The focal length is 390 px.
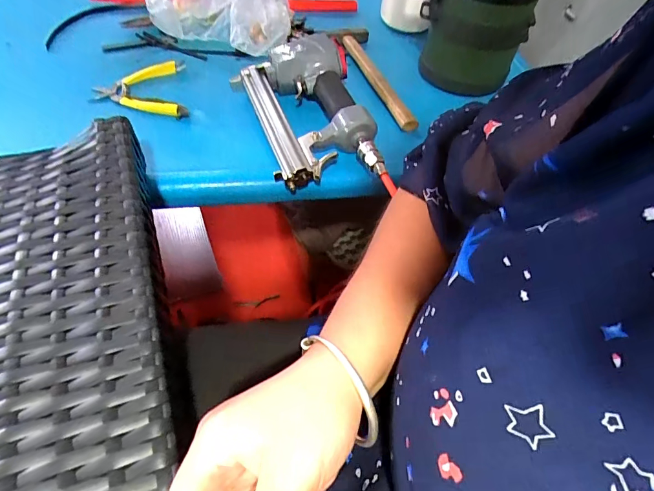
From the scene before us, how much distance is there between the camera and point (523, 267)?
15.4 centimetres

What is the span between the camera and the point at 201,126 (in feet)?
1.764

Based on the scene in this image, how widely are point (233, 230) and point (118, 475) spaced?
0.855m

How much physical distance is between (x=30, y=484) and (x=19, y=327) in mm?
102

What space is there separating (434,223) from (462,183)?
40mm

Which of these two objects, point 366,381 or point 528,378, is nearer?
point 528,378

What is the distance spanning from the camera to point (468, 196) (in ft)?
0.849

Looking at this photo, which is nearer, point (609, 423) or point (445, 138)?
point (609, 423)

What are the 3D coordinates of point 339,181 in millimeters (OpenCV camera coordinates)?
(16, -81, 487)

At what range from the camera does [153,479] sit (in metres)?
0.221

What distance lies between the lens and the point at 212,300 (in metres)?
0.909

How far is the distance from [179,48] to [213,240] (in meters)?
0.531

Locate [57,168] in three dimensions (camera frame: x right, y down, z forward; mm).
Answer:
(-251, -72, 360)

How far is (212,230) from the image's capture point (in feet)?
3.447

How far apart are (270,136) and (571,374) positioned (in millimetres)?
431

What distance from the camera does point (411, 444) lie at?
17.5cm

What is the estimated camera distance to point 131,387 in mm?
249

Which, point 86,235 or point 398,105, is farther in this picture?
point 398,105

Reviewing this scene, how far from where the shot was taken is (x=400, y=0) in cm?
67.3

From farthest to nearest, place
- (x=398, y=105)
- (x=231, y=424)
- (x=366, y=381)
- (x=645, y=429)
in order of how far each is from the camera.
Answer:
(x=398, y=105) → (x=366, y=381) → (x=231, y=424) → (x=645, y=429)

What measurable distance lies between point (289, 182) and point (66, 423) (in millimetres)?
307

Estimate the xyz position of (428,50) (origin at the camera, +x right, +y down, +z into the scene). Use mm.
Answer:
(165, -315, 627)

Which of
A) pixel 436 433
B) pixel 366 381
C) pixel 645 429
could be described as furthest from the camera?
pixel 366 381
